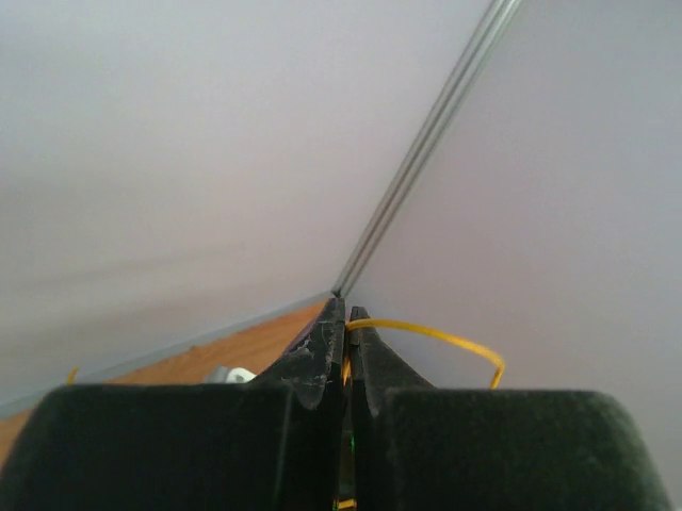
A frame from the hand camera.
Query: i need the depth for point 452,154
[metres]
Result: 0.811 metres
Query: How much distance separates the camera from point 450,121? [metres]
Result: 0.803 metres
Query: How much farther off is point 577,264 than point 209,16? [metres]
Result: 0.312 metres
